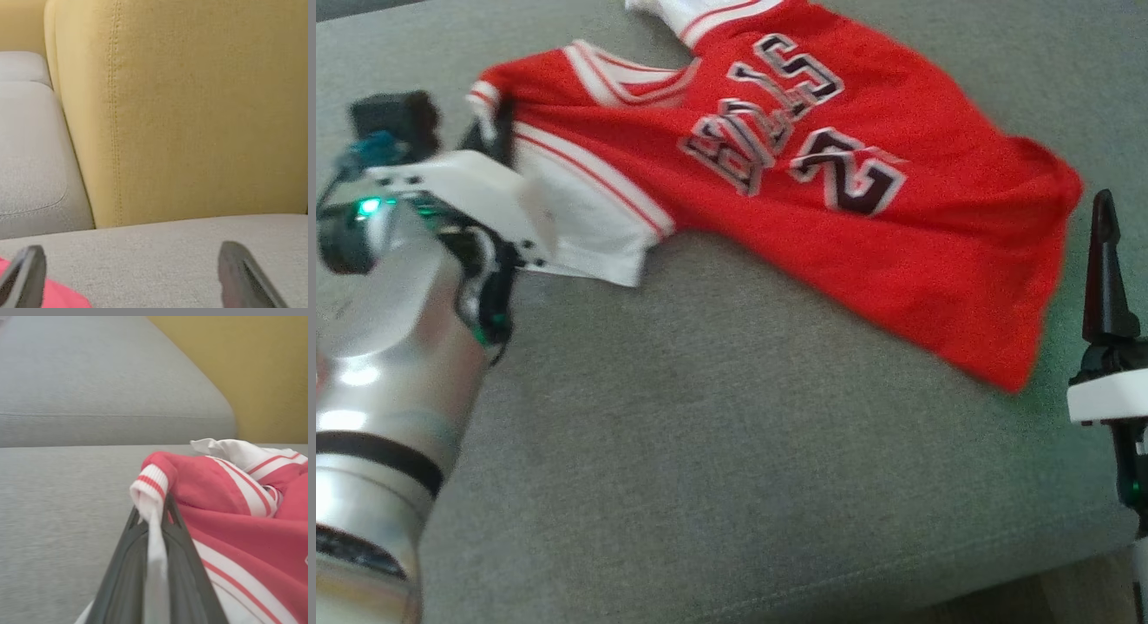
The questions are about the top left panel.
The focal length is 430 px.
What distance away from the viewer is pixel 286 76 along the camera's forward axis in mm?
549

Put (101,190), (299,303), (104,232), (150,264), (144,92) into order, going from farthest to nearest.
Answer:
(101,190)
(144,92)
(104,232)
(150,264)
(299,303)

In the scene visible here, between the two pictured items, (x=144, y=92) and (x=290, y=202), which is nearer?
(x=144, y=92)

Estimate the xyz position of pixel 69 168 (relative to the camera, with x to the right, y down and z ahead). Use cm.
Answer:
(-14.8, 2.5, 74.7)

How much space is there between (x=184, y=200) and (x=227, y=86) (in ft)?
0.496

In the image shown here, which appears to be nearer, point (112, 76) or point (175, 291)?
point (175, 291)

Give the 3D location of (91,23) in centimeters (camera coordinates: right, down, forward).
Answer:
(-7.8, -15.9, 55.5)

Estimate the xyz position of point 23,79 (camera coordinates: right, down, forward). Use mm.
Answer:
(-490, -275, 1634)

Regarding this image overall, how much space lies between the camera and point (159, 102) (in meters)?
0.523

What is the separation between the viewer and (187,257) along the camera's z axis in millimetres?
378

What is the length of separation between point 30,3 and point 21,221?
2.369 meters

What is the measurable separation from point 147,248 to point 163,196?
0.546 feet

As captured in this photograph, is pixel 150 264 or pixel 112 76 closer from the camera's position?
pixel 150 264

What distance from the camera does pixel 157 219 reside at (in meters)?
0.570

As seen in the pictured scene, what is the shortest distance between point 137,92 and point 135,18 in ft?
0.259

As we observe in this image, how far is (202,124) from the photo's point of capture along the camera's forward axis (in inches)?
21.25

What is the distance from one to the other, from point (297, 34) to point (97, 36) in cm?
23.5

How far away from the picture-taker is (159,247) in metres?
0.402

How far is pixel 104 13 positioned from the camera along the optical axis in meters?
0.521

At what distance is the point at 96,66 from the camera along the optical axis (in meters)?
0.541

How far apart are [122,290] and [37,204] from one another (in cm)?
31.3

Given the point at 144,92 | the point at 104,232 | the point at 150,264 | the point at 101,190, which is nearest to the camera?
the point at 150,264

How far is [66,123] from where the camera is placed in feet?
3.654
